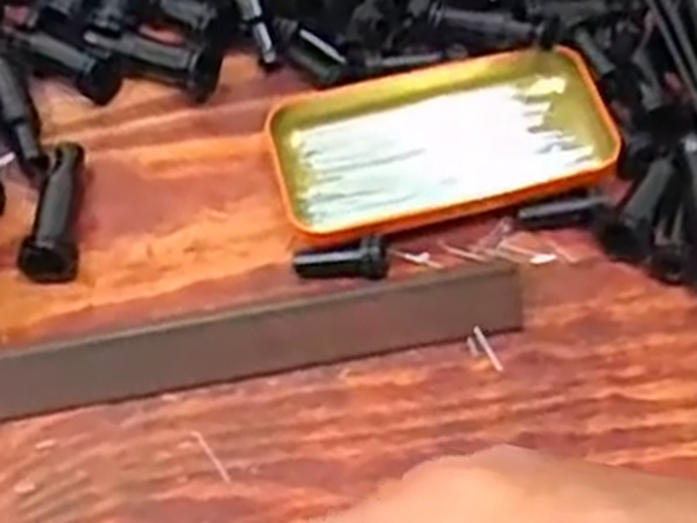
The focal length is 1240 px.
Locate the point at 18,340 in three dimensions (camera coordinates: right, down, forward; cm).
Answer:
(-13.5, 3.3, 51.3)

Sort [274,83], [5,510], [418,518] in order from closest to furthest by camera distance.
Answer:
[418,518] < [5,510] < [274,83]

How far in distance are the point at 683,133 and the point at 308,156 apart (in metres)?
0.164

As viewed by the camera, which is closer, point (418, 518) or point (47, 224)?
point (418, 518)

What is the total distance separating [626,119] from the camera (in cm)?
53.4

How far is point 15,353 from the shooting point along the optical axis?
494mm

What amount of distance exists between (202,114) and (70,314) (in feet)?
0.395

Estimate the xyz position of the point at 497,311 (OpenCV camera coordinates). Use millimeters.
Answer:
(60, 20, 496)

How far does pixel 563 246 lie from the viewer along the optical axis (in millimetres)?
519

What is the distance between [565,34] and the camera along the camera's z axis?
1.821ft

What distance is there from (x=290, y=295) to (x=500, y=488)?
0.340 metres

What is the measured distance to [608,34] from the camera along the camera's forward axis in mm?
557

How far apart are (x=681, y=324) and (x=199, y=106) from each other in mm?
244

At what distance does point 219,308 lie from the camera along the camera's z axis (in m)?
0.511

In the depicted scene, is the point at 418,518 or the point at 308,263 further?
the point at 308,263

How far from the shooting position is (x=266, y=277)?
20.50 inches

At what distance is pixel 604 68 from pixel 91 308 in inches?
9.69

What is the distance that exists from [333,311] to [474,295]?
5.7cm

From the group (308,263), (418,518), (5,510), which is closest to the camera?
(418,518)

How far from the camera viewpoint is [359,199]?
1.763 feet

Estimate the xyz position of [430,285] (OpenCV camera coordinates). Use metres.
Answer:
(0.033, 0.010, 0.497)

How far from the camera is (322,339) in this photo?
493 mm

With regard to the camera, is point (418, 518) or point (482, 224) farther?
point (482, 224)
